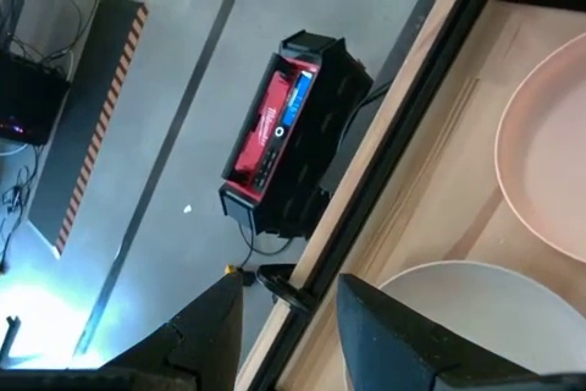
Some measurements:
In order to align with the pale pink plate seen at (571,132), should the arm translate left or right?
right

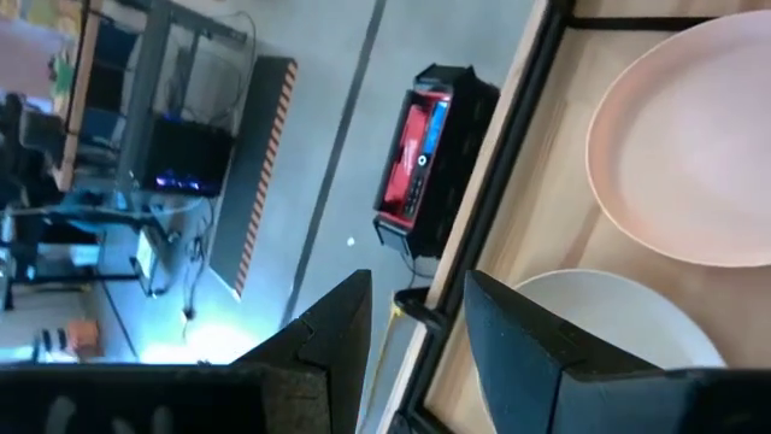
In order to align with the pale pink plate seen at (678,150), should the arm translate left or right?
right

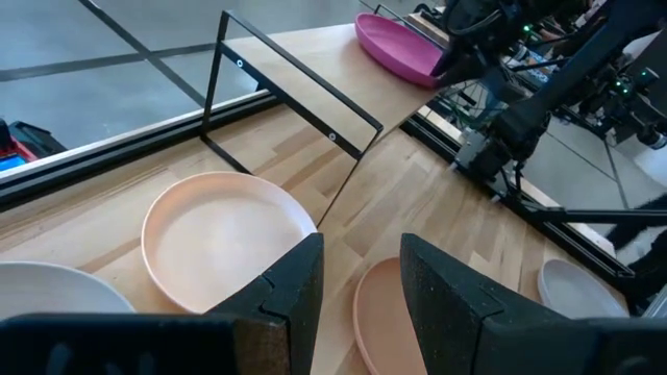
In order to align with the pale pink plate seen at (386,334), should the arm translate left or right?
right

